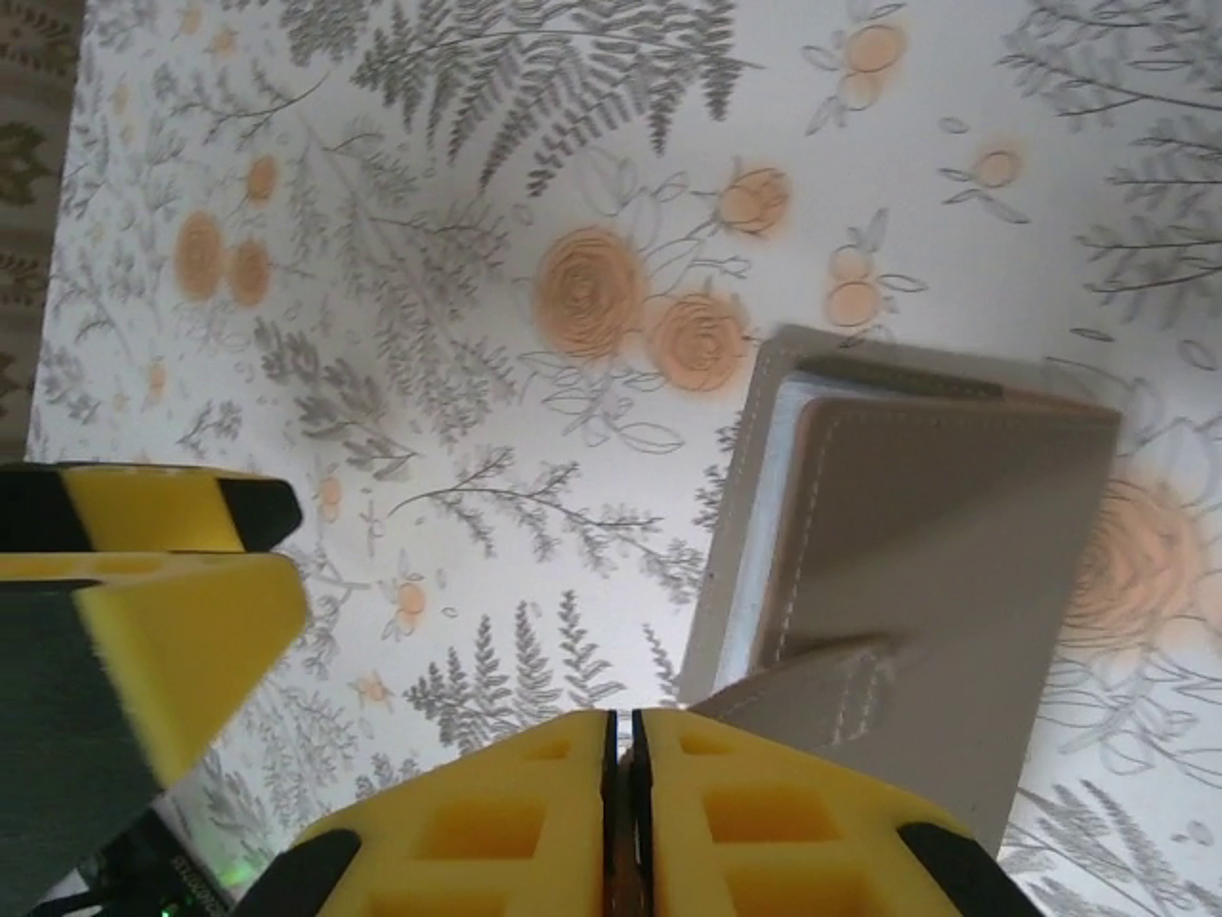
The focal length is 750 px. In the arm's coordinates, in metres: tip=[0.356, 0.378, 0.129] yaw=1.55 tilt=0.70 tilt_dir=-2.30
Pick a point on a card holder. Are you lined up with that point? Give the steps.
Card holder: pixel (905, 520)
Spot straight below the gripper: (860, 596)
Offset right in the picture ≈ 0.024 m
Offset up in the picture ≈ 0.025 m
Picture right, in the arm's axes = (cos(yaw), sin(yaw)) = (cos(1.55), sin(1.55)) = (0.021, 1.000)
Picture up, in the arm's axes = (-sin(yaw), cos(yaw)) = (-1.000, 0.021)
Move = offset right × picture right + offset up × picture up = 0.024 × (0.021, 1.000) + 0.025 × (-1.000, 0.021) = (-0.024, 0.025) m
New position = tip + move = (0.356, 0.378) + (-0.024, 0.025) = (0.332, 0.403) m
Distance to move = √((-0.024)² + 0.025²) = 0.035 m
Lined up (within 0.02 m)? 0.035 ≥ 0.02, so no
